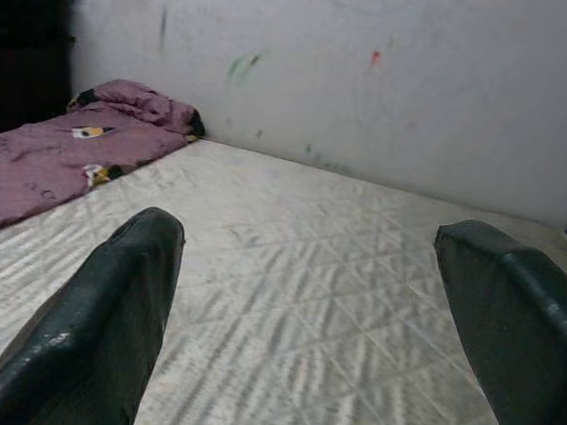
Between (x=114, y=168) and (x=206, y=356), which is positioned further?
(x=114, y=168)

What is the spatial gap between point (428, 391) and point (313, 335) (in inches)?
7.36

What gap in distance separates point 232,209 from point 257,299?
1.081 feet

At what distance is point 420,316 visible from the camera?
28.52 inches

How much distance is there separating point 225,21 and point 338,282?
3.030 ft

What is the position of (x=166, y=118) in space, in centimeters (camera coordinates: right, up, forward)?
(-38.7, 31.1, 129.2)

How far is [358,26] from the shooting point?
1.14 meters

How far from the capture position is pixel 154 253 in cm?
8.0

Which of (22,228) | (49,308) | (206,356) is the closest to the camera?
(49,308)

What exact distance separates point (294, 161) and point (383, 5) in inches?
20.90

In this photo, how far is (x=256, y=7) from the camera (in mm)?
1195

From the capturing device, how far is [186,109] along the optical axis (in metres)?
1.28

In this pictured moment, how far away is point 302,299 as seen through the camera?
709 millimetres

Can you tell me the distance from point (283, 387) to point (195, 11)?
1.17 m

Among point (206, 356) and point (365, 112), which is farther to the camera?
point (365, 112)

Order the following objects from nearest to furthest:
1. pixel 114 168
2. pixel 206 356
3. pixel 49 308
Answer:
pixel 49 308
pixel 206 356
pixel 114 168

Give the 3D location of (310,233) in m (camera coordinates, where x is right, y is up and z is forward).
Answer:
(0.065, -0.049, 0.922)

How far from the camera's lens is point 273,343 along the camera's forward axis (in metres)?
0.60

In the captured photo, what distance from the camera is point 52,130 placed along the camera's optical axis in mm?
1157

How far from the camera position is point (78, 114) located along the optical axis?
4.295 ft

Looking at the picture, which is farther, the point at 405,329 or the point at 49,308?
the point at 405,329

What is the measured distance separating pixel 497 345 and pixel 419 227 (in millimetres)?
1022

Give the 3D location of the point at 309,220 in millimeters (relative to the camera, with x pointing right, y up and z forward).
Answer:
(66, -21, 979)
